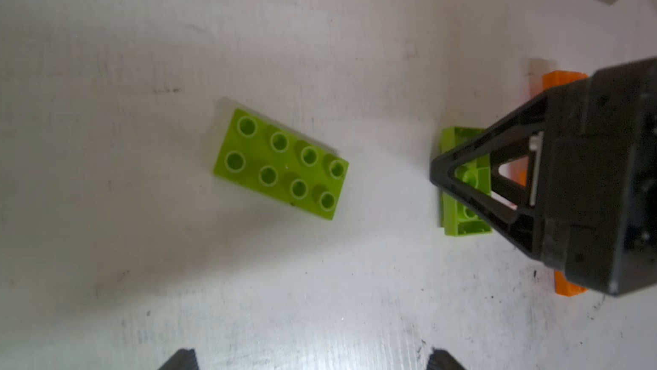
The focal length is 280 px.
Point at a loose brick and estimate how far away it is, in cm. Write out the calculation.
Pixel: (281, 162)
Endpoints: (223, 139), (342, 185)
Size in the image = sqrt((342 - 223)^2 + (185 - 139)^2) = 128 px
Actual size: about 6.3 cm
Depth = focal length * actual size / size in the image = 280 * 6.3 / 128 = 13.8 cm
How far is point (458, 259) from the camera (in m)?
0.191
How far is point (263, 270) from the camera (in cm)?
14.5
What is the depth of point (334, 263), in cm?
15.9
